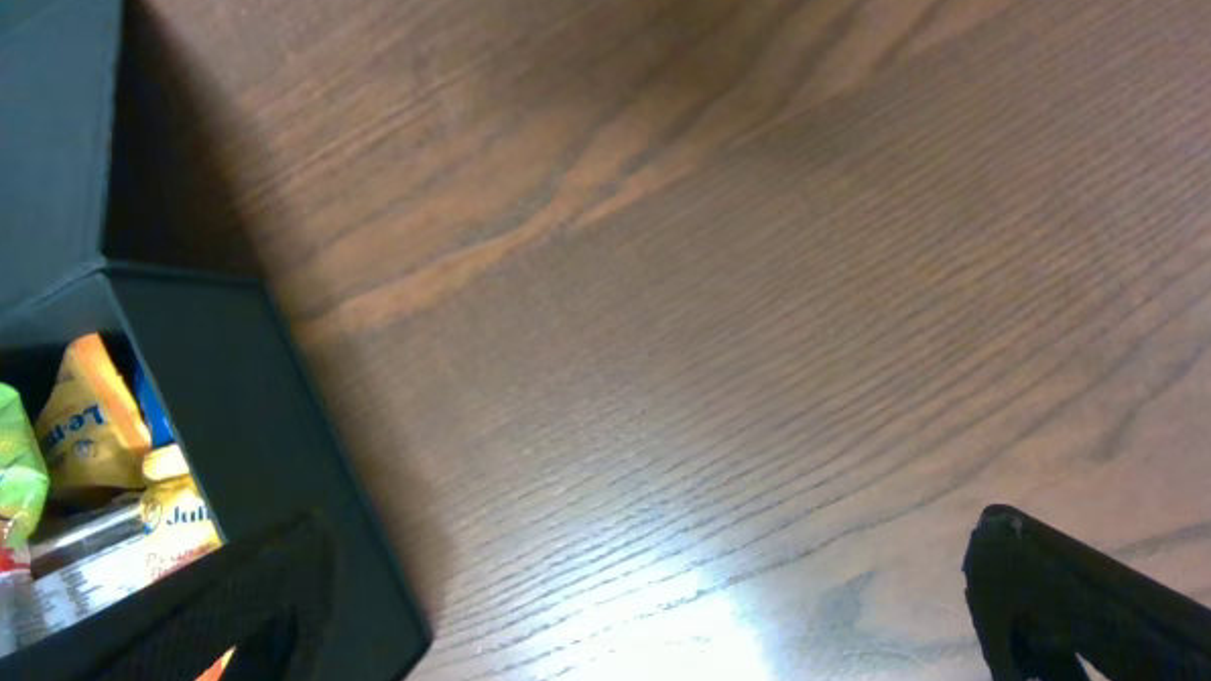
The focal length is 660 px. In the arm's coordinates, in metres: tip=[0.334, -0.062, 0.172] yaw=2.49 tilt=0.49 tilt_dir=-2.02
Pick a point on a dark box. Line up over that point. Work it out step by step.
Dark box: pixel (194, 320)
Where the gripper would land: (690, 421)
Gap right in the picture ≈ -0.185 m
Gap up in the picture ≈ 0.039 m
Picture right, in the arm's axes = (cos(yaw), sin(yaw)) = (cos(2.49), sin(2.49)) = (-0.795, 0.606)
Picture up, in the arm's axes = (-sin(yaw), cos(yaw)) = (-0.606, -0.795)
Move = gap right × picture right + gap up × picture up = -0.185 × (-0.795, 0.606) + 0.039 × (-0.606, -0.795) = (0.123, -0.143) m
Goal = tip + move = (0.334, -0.062) + (0.123, -0.143) = (0.457, -0.205) m
Length of the move = √(0.123² + (-0.143)²) = 0.189 m
Already lined up (within 0.02 m)? 0.189 ≥ 0.02, so no
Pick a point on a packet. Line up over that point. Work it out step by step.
Packet: pixel (90, 427)
Where the gripper would land: (690, 421)
Gap right in the picture ≈ -0.232 m
Gap up in the picture ≈ -0.002 m
Picture right, in the arm's axes = (cos(yaw), sin(yaw)) = (cos(2.49), sin(2.49)) = (-0.795, 0.606)
Picture up, in the arm's axes = (-sin(yaw), cos(yaw)) = (-0.606, -0.795)
Move = gap right × picture right + gap up × picture up = -0.232 × (-0.795, 0.606) + (-0.002) × (-0.606, -0.795) = (0.186, -0.139) m
Goal = tip + move = (0.334, -0.062) + (0.186, -0.139) = (0.520, -0.201) m
Length of the move = √(0.186² + (-0.139)²) = 0.232 m
Already lined up (within 0.02 m)? 0.232 ≥ 0.02, so no
